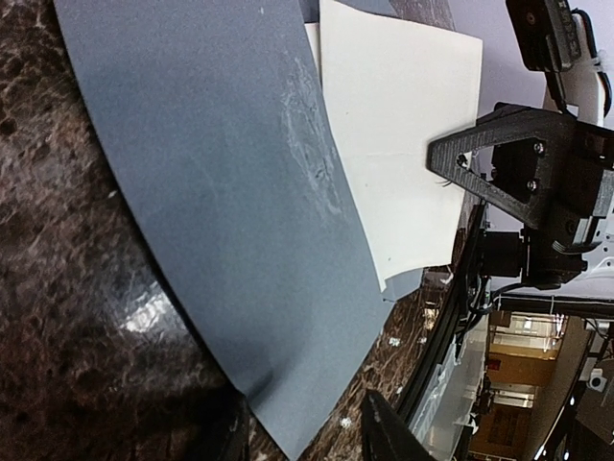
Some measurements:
Input: How far off is the surface at [470, 109] from whoever took this picture? [mm] Format: JSON
Output: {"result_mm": 147}
Input: Which is further off, the surface at [561, 351] or the surface at [505, 119]? Format: JSON
Output: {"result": "surface at [561, 351]"}
Input: Along the viewing direction, how far away is the surface at [319, 200]? [mm] Format: JSON
Output: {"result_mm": 120}
Input: Which is further into the scene, the surface at [223, 423] or the surface at [464, 343]? Format: JSON
Output: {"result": "surface at [464, 343]"}
Input: Range to the surface at [460, 250]? [mm] Format: JSON
Output: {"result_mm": 346}
Input: The surface at [505, 119] and the surface at [460, 250]: distance? [mm] Format: JSON
Output: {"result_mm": 229}
